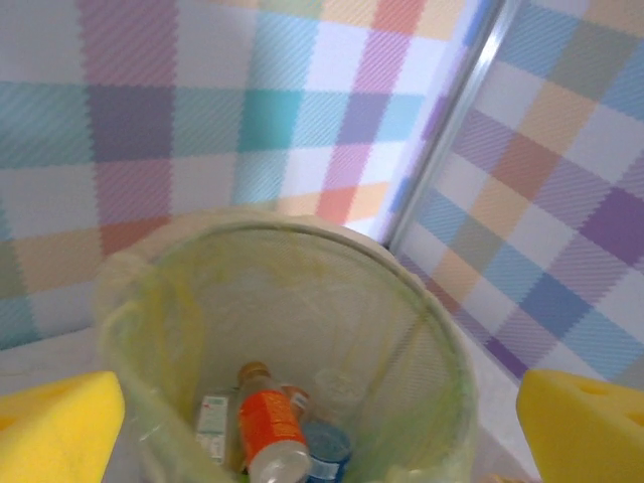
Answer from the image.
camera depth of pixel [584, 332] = 64.7 centimeters
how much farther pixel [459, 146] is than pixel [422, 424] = 44.0 centimeters
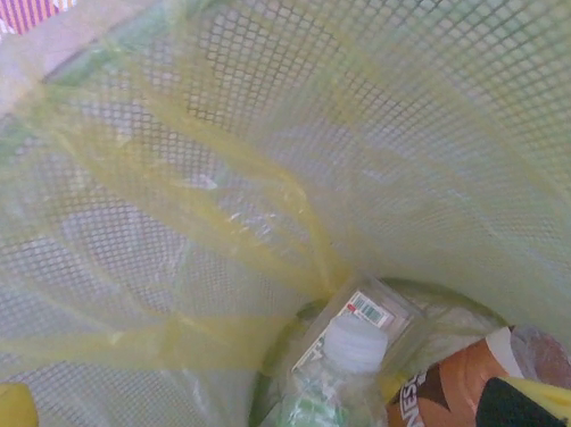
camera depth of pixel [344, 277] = 30.5 centimeters
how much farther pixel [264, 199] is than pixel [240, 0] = 8.2 centimeters
